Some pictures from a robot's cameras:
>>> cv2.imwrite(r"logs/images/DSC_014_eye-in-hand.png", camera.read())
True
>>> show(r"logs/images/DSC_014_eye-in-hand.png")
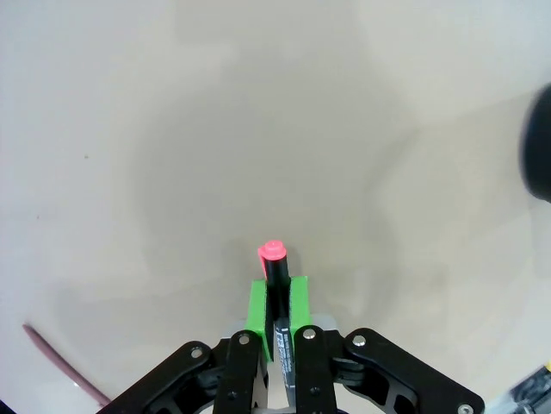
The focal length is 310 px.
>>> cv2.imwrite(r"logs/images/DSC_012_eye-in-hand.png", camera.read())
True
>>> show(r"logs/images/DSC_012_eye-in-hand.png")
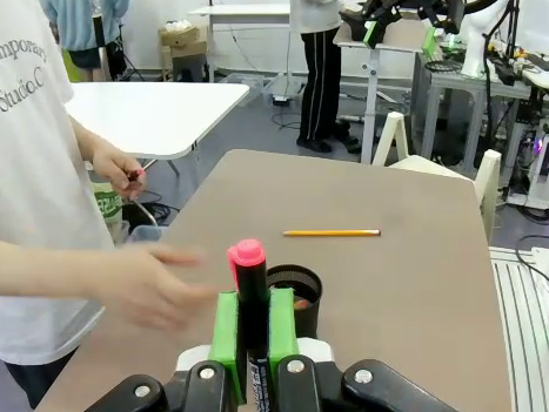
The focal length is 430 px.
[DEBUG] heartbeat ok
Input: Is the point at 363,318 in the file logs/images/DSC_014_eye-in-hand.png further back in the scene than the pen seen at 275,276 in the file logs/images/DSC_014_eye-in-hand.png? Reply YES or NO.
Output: YES
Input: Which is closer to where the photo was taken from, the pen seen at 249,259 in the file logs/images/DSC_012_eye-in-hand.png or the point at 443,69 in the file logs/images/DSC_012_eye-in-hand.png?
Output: The pen seen at 249,259 in the file logs/images/DSC_012_eye-in-hand.png
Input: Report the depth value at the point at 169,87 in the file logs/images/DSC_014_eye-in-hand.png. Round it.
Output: 13 centimeters
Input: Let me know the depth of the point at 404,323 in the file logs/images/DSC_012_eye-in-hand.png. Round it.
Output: 60 centimeters
